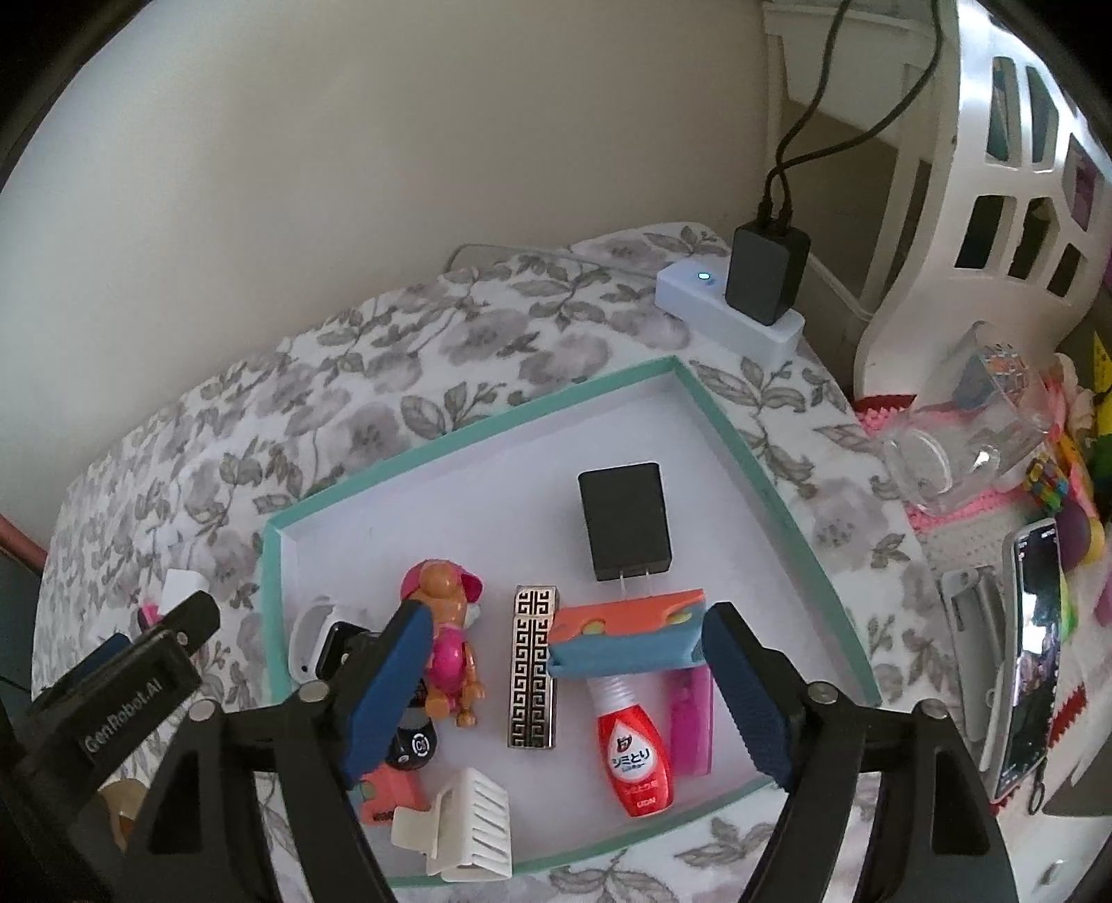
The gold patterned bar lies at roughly 0.186 m from the camera.
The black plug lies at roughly 0.203 m from the camera.
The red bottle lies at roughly 0.157 m from the camera.
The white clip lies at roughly 0.131 m from the camera.
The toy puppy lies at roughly 0.178 m from the camera.
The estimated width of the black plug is 0.039 m.
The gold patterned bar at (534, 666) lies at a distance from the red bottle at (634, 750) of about 0.060 m.
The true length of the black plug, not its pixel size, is 0.055 m.
